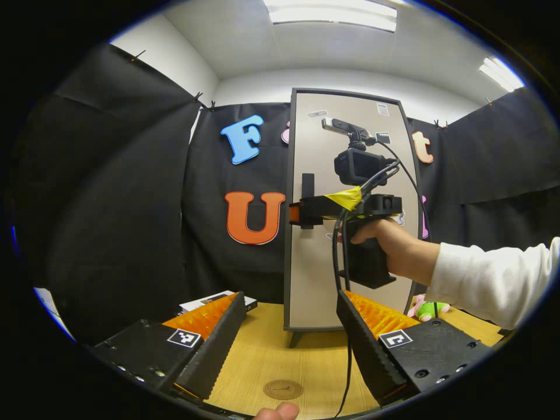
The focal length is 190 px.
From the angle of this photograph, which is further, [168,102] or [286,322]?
[168,102]

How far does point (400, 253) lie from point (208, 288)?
97.4 cm

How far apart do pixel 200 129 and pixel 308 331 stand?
1.257 meters

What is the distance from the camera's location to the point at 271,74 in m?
1.394

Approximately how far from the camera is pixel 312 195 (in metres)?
0.436

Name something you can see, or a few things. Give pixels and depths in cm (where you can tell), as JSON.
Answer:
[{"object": "tall beige cabinet", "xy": [313, 275], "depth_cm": 42.9}, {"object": "round brown coaster", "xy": [283, 389]}, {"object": "handle", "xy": [308, 181], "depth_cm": 44.0}, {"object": "wooden table", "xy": [269, 356]}, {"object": "black cable", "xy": [336, 251]}]

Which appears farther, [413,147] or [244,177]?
[244,177]

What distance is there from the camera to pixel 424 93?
1.056m

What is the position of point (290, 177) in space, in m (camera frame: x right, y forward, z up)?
(0.026, 0.456, 0.091)

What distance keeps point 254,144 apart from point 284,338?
41.95 inches

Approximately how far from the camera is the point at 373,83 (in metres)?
1.178

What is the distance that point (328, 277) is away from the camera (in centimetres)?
42.5

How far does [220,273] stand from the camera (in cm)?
87.7

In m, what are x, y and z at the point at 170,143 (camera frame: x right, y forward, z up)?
(-0.599, 0.820, 0.402)

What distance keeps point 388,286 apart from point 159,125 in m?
1.239

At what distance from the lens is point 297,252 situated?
43.9 cm

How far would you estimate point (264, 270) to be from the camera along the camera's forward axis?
84.3 cm
